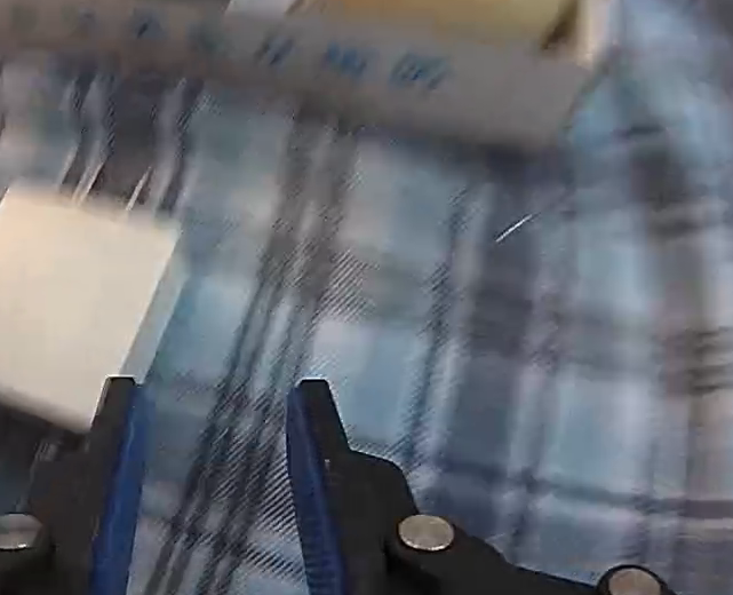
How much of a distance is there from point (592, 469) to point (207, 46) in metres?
0.144

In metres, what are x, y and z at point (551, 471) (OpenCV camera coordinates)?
(0.044, 0.041, 0.158)

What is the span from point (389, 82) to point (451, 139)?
0.024 metres

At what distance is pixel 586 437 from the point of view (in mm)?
161

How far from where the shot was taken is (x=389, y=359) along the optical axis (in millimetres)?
165

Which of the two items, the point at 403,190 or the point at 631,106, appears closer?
the point at 403,190

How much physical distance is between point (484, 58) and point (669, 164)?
0.223 ft

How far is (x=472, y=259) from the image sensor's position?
0.176 meters

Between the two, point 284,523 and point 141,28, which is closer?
point 284,523

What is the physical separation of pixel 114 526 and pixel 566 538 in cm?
10.7

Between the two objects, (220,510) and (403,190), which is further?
(403,190)

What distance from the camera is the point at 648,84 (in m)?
0.205

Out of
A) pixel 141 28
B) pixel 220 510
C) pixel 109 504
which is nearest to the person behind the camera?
pixel 109 504

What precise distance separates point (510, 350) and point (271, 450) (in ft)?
0.201

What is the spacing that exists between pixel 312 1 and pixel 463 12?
0.056 m

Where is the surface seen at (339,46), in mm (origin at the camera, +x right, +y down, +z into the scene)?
(-5, -62, 167)

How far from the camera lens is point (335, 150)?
0.589 feet

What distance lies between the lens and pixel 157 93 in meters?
0.178

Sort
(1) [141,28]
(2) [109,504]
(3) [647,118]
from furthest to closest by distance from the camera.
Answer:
(3) [647,118]
(1) [141,28]
(2) [109,504]

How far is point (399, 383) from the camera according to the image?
0.163m

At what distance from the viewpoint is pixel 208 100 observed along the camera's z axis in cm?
17.9

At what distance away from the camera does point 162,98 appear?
177 millimetres

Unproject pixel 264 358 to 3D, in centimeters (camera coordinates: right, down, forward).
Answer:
(-2.3, 1.4, 16.3)
